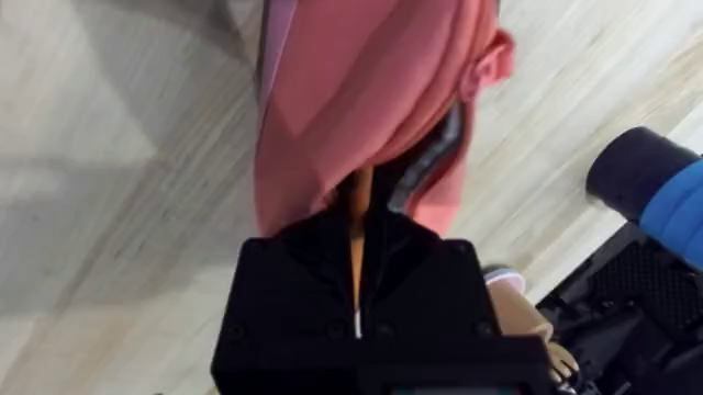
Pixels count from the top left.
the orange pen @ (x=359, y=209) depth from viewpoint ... 18.4 cm.
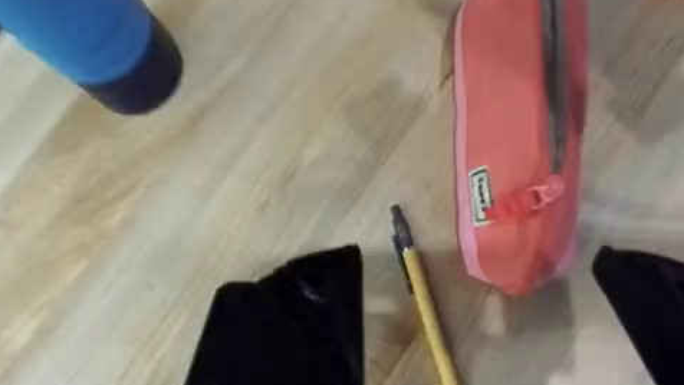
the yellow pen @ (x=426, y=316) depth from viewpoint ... 35.6 cm.
